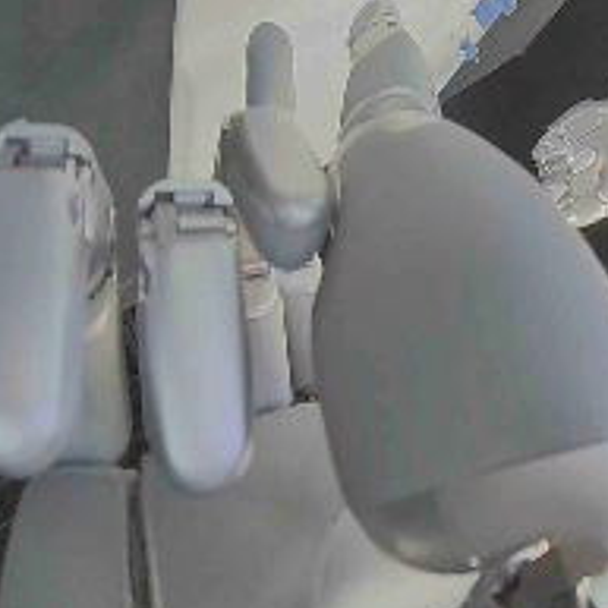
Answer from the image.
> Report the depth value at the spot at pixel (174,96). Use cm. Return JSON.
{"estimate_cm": 17.2}
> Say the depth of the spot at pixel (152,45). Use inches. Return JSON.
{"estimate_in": 5.7}
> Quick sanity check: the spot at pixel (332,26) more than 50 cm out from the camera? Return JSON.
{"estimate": false}
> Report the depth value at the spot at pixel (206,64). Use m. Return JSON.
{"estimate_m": 0.167}
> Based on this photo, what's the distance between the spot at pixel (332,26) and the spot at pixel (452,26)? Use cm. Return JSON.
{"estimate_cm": 17.0}
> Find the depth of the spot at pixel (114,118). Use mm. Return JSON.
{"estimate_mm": 164}
